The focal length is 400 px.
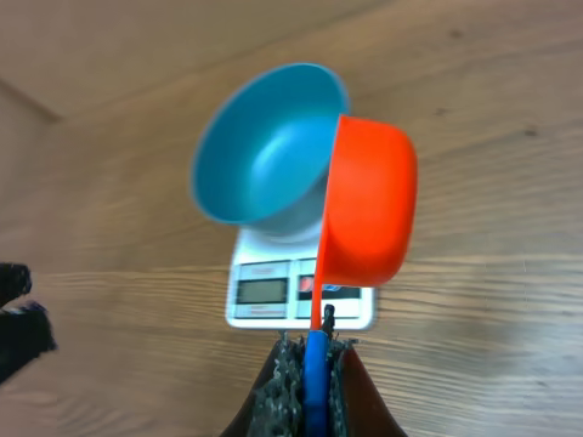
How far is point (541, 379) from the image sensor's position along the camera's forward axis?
0.252 meters

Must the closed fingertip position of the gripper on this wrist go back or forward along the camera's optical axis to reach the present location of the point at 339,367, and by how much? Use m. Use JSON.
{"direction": "back", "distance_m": 0.020}

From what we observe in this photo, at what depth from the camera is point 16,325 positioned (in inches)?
6.57

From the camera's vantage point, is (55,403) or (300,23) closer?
(55,403)

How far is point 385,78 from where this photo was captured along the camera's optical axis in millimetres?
455

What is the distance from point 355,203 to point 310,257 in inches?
10.45

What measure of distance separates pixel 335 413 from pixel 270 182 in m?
0.370

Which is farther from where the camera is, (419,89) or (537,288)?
(419,89)

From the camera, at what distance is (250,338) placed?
0.397 metres

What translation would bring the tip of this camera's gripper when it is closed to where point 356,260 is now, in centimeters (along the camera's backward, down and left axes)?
(-1.7, -2.2, -1.0)

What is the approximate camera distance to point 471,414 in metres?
0.265

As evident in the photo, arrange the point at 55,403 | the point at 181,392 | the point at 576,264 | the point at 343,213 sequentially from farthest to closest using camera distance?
the point at 55,403, the point at 181,392, the point at 576,264, the point at 343,213

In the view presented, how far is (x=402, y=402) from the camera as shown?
11.58 inches

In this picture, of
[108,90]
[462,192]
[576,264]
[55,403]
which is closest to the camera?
[576,264]

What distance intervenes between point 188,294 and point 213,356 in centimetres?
8.8

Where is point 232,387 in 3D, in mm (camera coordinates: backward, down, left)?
(-384, 162, 56)

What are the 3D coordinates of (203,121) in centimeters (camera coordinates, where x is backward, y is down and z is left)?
(-62.4, -15.0, 13.5)

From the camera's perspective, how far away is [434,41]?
1.438 feet

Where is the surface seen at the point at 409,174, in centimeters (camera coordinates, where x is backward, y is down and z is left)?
(-11.4, -1.3, -3.5)

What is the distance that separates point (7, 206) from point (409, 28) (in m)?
0.885

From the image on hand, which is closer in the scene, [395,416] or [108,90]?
[395,416]

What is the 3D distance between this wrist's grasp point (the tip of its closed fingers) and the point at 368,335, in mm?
252

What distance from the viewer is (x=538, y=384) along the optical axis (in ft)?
0.824

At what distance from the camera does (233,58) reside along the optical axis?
66.5cm

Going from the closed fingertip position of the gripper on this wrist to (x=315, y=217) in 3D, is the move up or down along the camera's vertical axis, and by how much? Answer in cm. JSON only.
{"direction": "up", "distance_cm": 3.5}

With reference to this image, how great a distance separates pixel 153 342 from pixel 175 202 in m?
0.194

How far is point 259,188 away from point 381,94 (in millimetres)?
179
